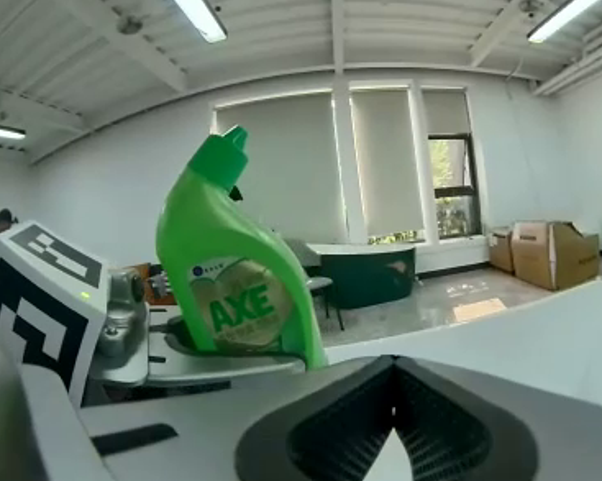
Point 383,23 is at a depth of 1.9 meters.
Point 455,105 has a depth from the camera of 2.6 meters.
The camera is separated from point 414,278 by 2.3 meters.
The estimated depth of point 443,156 from the camera is 2.8 meters.
From where the picture was taken, point 281,45 is about 2.4 meters away.
The distance from point 443,156 to point 383,23 is 1.8 meters.
